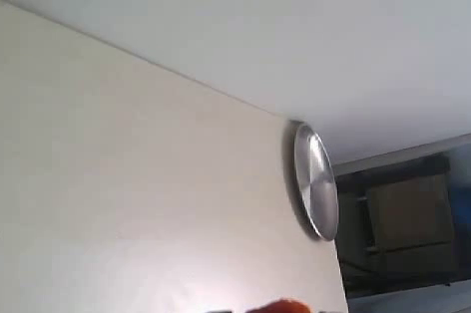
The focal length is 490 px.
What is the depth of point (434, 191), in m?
3.682
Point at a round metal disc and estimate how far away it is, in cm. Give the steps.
Location: (313, 173)
Edges: (301, 123), (330, 239)
Apparent size = √((330 - 301)² + (239 - 123)²) = 120 px
Physical size ≈ 20.9 cm
Distance = focal length × physical size / apparent size = 490 × 20.9 / 120 = 85.3 cm
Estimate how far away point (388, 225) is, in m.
3.788
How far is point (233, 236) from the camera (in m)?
0.548
